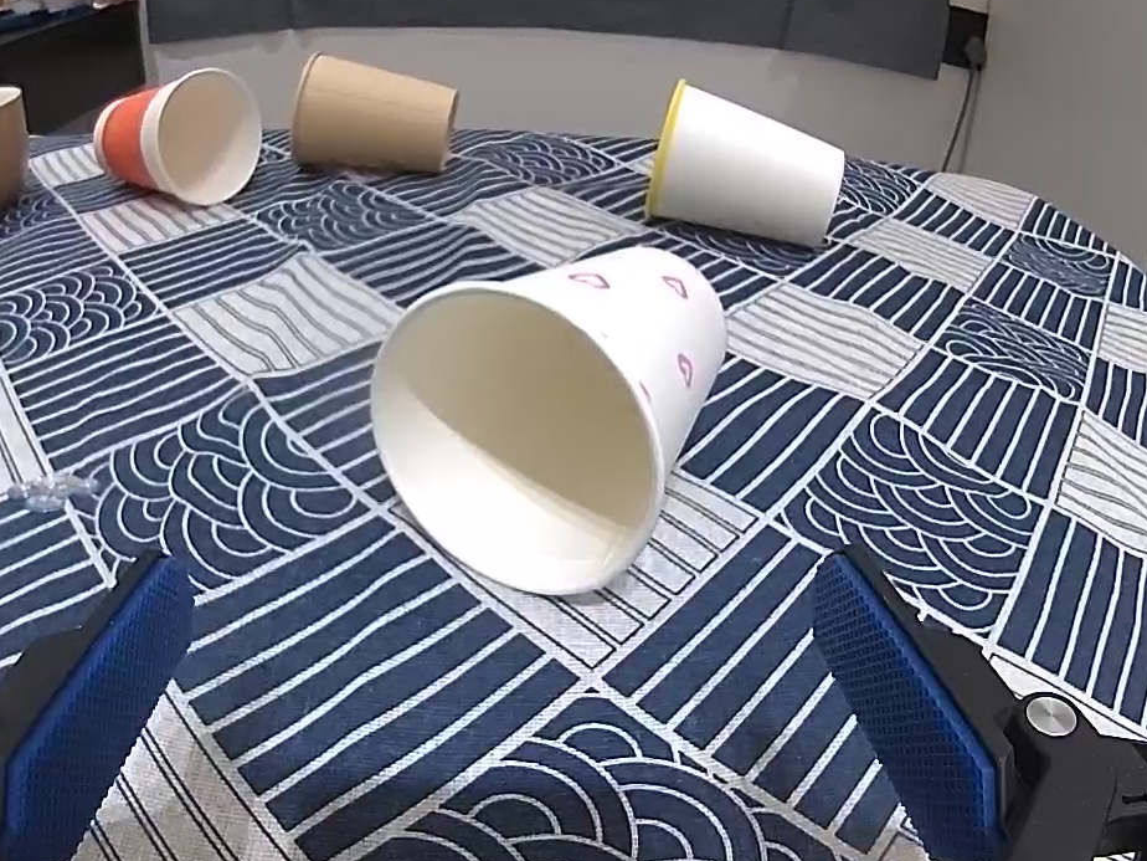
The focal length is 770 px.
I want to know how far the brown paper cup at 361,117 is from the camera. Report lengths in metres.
0.410 metres

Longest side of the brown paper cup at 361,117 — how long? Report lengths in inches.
3.5 inches

